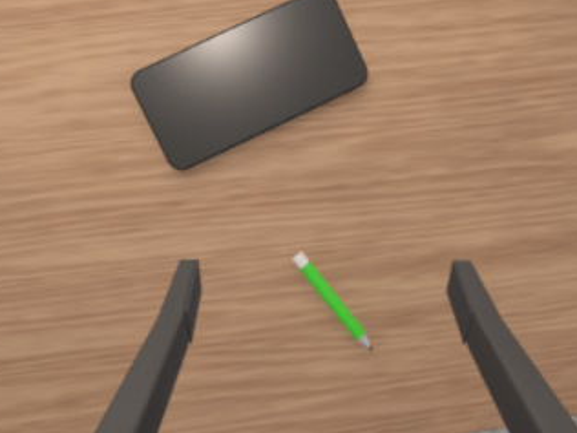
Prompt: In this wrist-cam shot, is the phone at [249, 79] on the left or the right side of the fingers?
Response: left

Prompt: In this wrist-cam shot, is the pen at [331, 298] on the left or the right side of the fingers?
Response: right

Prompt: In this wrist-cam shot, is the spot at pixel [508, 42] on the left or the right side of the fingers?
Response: right

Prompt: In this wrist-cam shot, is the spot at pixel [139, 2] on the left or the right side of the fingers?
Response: left

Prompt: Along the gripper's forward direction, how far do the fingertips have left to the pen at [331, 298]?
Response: 18.6cm

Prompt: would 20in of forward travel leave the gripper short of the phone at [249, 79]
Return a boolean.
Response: false

